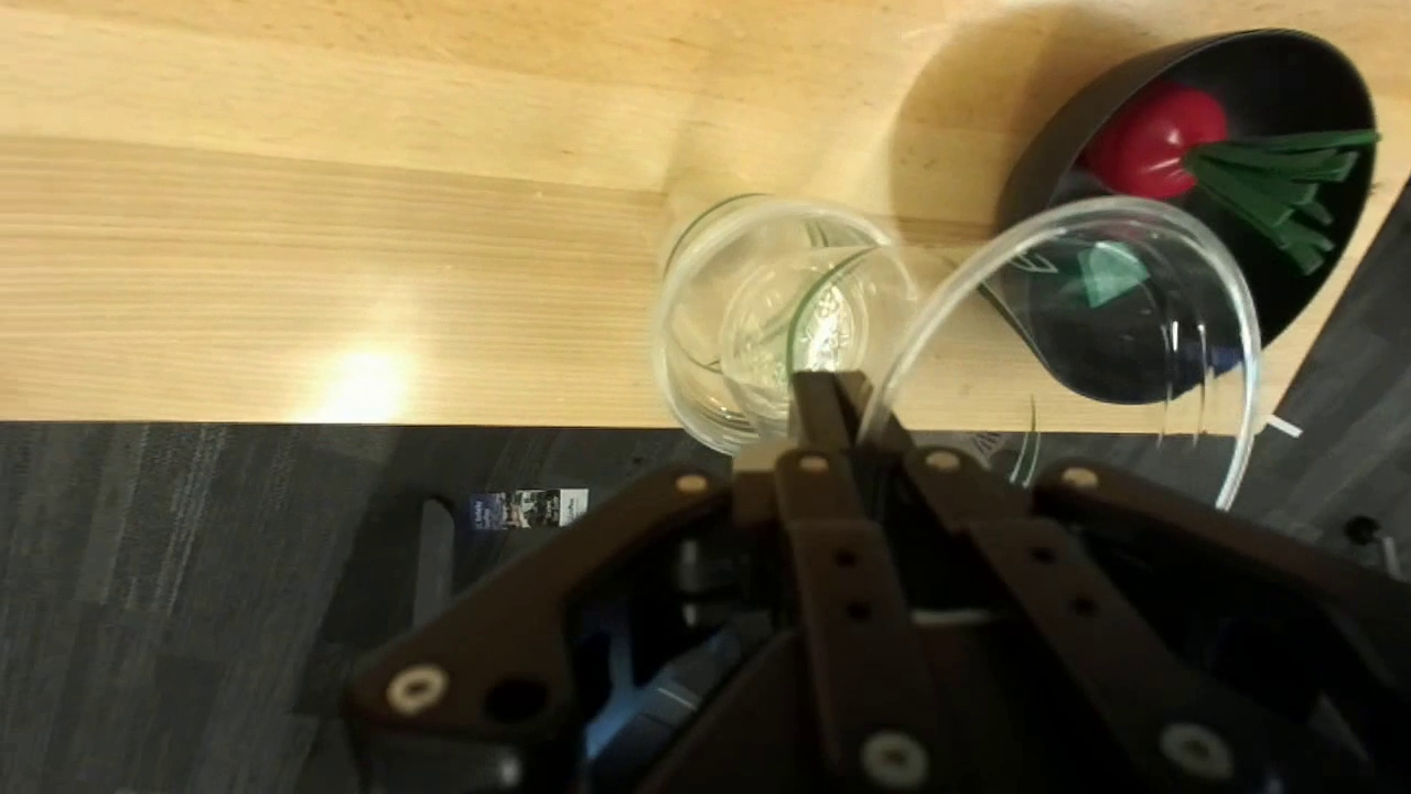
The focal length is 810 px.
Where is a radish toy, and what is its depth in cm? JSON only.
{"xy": [1163, 152], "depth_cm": 34.3}
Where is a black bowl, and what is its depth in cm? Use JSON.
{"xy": [1285, 84], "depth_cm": 35.1}
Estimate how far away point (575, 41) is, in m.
0.322
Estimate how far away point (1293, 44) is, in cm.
32.4
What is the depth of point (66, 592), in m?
1.210
